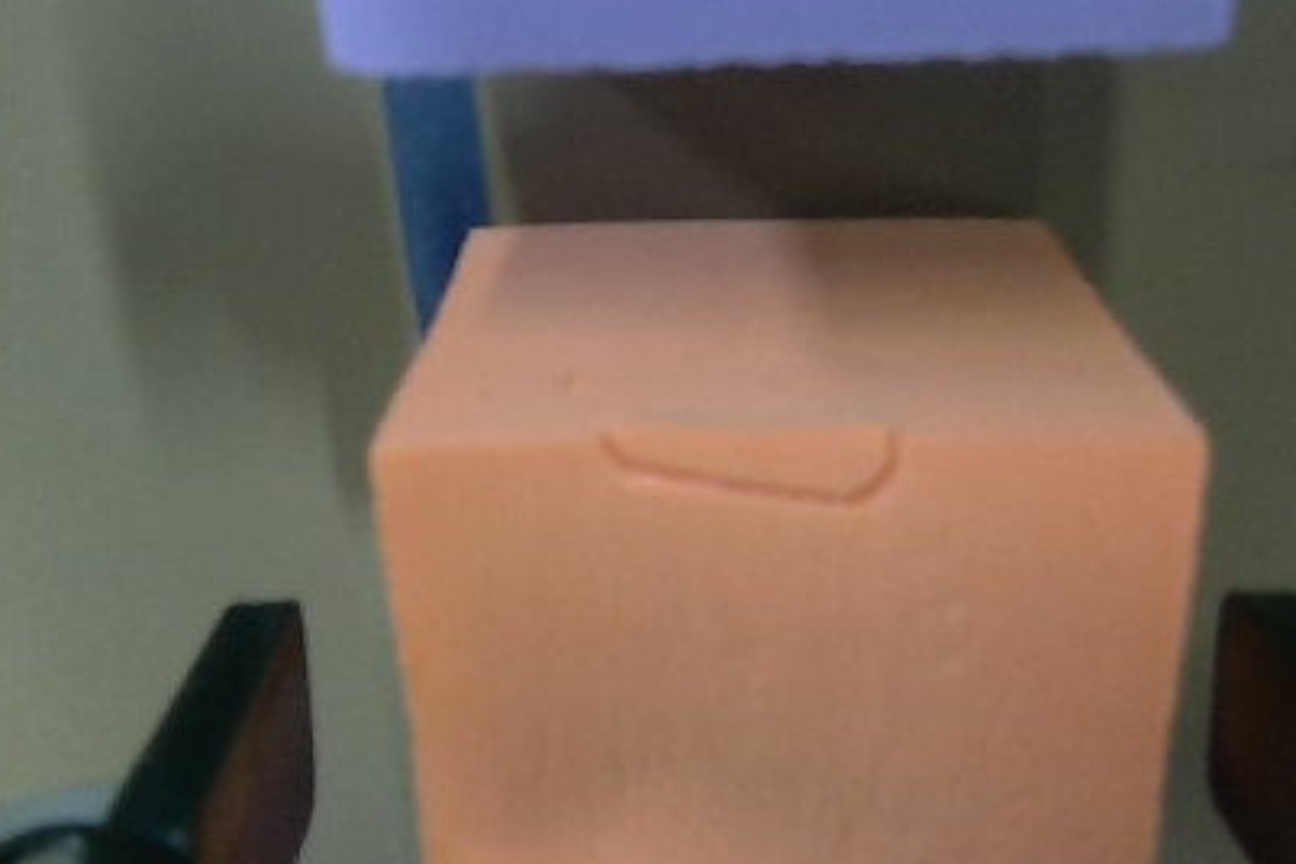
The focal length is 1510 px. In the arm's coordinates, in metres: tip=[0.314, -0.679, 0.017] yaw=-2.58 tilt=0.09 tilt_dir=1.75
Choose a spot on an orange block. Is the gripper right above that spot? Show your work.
Orange block: at (785, 623)
Spot straight below the gripper: (760, 628)
Error right in the image ≈ 0.002 m
Error up in the image ≈ 0.025 m
Image right, in the arm's axes = (cos(yaw), sin(yaw)) = (cos(-2.58), sin(-2.58)) = (-0.846, -0.533)
Image up, in the arm's axes = (-sin(yaw), cos(yaw)) = (0.533, -0.846)
Move = error right × image right + error up × image up = 0.002 × (-0.846, -0.533) + 0.025 × (0.533, -0.846) = (0.012, -0.022) m
Goal = tip + move = (0.314, -0.679) + (0.012, -0.022) = (0.326, -0.701) m
Distance to move = √(0.012² + (-0.022)²) = 0.025 m
Lined up (within 0.02 m)? 0.025 ≥ 0.02, so no
